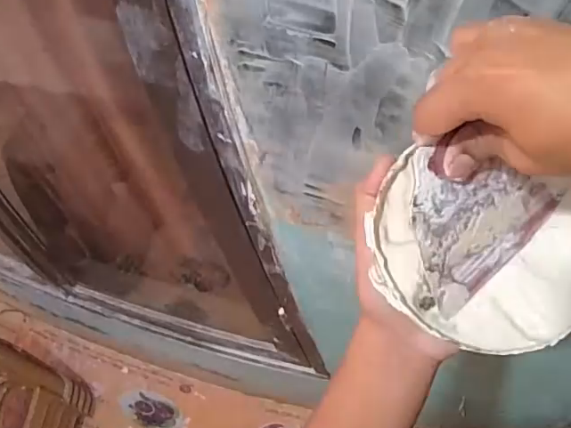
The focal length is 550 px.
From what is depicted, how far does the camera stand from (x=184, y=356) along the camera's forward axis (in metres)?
1.629

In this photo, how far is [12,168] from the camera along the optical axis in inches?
63.76

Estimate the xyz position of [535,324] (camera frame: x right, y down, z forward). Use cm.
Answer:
(14.7, 7.0, 30.1)

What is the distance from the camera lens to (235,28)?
0.450 m

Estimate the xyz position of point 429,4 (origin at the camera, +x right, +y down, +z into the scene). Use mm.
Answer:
(97, -150, 362)

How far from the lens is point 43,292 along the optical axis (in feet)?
5.067

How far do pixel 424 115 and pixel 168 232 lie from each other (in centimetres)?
164.8

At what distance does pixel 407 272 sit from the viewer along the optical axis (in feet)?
1.074

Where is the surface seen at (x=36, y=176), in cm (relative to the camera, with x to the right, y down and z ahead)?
(-79.7, -9.5, 159.2)

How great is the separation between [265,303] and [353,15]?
662 millimetres

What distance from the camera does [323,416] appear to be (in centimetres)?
36.7

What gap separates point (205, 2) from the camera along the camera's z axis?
0.435 meters

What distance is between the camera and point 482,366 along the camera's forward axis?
0.959 meters

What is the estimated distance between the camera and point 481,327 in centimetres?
30.8

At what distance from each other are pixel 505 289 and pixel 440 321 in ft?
0.151
